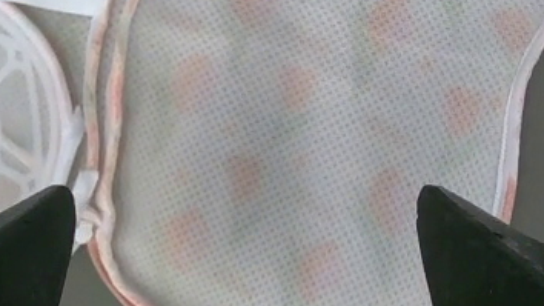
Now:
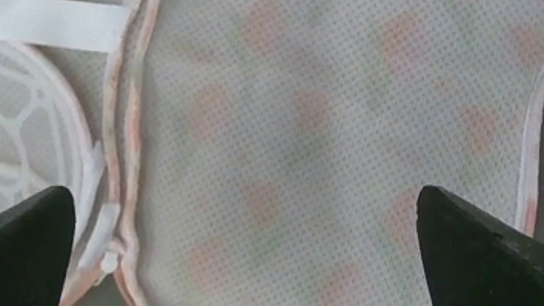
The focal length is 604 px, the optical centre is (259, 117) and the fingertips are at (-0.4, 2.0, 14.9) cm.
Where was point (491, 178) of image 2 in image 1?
[472, 158]
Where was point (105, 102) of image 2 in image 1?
[87, 66]
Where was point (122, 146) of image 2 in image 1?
[102, 113]
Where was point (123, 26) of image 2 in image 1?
out of view
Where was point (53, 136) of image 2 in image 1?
[29, 100]
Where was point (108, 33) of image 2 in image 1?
out of view
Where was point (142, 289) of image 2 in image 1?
[116, 261]
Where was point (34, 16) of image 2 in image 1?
out of view
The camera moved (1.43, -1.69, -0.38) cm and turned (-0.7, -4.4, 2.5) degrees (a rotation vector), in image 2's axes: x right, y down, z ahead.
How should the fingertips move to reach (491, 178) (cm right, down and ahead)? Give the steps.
Same point in image 1: (472, 158)
Lens distortion: small
Without the rotation = (472, 158) rotated by (0.7, 4.4, -2.5) degrees = (527, 141)
Parallax in y = 141 - 178 = -37 px
Pixels from centre = 141 - 117 = 24 px
Depth = (focal length * move down - pixels from centre * move ahead) / parallax = (604 * (-1.69) - 24 * (-0.38)) / (-37) = (-1020.76 - (-9.12)) / (-37) = -1011.64 / (-37) = 27.3 cm
Right of the camera = (x - centre x) * depth / focal length = (491 - 259) * 27.3 / 604 = 10.5 cm
Down from the camera = (y - centre y) * depth / focal length = (178 - 117) * 27.3 / 604 = 2.8 cm
Offset = (right, down, depth) - fingertips = (10.5, 2.8, 27.3) - (-0.4, 2.0, 14.9) = (10.9, 0.8, 12.4) cm
Would the fingertips close on that exact spot? no
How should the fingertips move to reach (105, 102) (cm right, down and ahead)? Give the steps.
Same point in image 1: (87, 66)
Lens distortion: small
Without the rotation = (87, 66) rotated by (0.7, 4.4, -2.5) degrees = (134, 66)
Parallax in y = 66 - 102 = -36 px
Pixels from centre = 66 - 117 = -51 px
Depth = (focal length * move down - pixels from centre * move ahead) / parallax = (604 * (-1.69) - (-51) * (-0.38)) / (-36) = (-1020.76 - 19.38) / (-36) = -1040.14 / (-36) = 28.9 cm
Right of the camera = (x - centre x) * depth / focal length = (105 - 259) * 28.9 / 604 = -7.4 cm
Down from the camera = (y - centre y) * depth / focal length = (102 - 117) * 28.9 / 604 = -0.7 cm
Offset = (right, down, depth) - fingertips = (-7.4, -0.7, 28.9) - (-0.4, 2.0, 14.9) = (-7.0, -2.7, 14.0) cm
Would the fingertips close on that exact spot? no
